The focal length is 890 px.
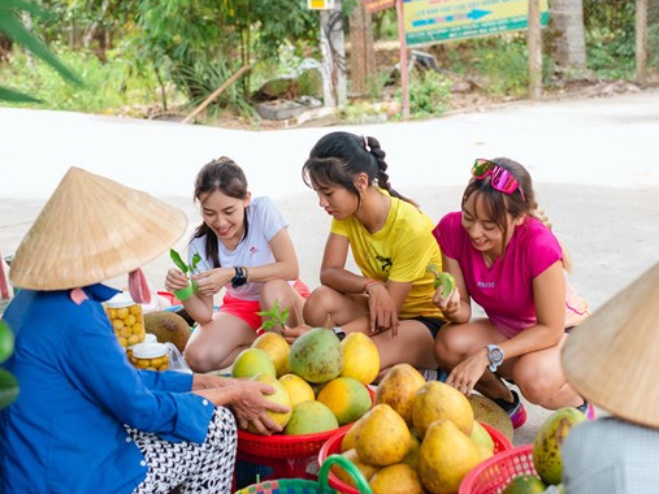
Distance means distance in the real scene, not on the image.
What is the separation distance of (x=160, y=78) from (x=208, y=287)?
374 inches

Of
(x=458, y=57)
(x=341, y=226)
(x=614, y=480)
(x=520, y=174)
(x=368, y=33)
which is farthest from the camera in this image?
(x=458, y=57)

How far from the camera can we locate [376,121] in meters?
10.7

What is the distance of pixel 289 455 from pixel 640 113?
28.7 ft

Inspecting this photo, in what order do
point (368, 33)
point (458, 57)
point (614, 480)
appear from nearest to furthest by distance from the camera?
point (614, 480)
point (368, 33)
point (458, 57)

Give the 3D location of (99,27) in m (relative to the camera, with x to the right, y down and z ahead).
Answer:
(-4.45, -4.24, 17.18)

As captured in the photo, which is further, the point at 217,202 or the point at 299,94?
the point at 299,94

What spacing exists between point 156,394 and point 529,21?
10.5m

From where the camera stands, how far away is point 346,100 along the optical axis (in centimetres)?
1145

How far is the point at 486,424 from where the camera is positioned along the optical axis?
2.79 metres

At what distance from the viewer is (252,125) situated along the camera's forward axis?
11.3 meters

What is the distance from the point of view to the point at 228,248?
3606 millimetres

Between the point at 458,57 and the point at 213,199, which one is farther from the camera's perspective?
the point at 458,57

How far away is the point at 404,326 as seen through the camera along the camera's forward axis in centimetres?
332

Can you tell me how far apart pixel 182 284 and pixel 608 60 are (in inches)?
475

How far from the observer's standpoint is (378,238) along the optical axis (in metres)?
3.39

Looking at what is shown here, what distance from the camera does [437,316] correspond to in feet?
11.3

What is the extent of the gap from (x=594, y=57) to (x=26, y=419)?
43.7 feet

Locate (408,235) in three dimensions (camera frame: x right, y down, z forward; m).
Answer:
(0.29, -0.04, 3.31)

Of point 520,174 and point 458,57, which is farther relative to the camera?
point 458,57

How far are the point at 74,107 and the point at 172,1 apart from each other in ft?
11.7

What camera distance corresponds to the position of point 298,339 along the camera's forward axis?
9.02 feet

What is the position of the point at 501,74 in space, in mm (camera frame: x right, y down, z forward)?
(2476, -2486, 12907)
